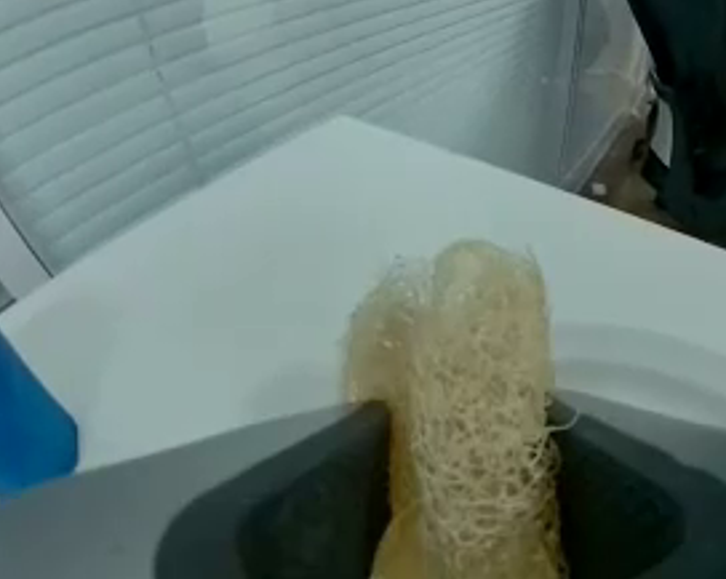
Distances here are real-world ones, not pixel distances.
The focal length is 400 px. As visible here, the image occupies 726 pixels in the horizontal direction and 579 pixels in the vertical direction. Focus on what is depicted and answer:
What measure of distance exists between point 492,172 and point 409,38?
0.31 metres

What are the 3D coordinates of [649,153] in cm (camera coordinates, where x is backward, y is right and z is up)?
(-81.4, 72.8, 32.3)

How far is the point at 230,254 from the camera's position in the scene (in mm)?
231

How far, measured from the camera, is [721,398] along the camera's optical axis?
12.1 cm

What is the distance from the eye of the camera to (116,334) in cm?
20.4

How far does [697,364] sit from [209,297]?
227 millimetres

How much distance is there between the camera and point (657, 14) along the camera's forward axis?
1.718 ft

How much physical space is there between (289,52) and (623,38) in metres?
1.44

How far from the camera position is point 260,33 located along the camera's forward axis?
320mm

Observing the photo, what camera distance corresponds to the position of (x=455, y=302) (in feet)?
0.33

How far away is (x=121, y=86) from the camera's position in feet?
0.89

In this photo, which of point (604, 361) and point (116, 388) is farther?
point (116, 388)

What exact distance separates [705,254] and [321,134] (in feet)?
0.94

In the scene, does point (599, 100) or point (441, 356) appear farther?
point (599, 100)

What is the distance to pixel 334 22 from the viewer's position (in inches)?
14.25

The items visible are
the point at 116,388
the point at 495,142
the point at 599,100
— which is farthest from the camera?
the point at 599,100

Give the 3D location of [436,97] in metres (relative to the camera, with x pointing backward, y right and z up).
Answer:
(-0.540, 0.103, 0.284)
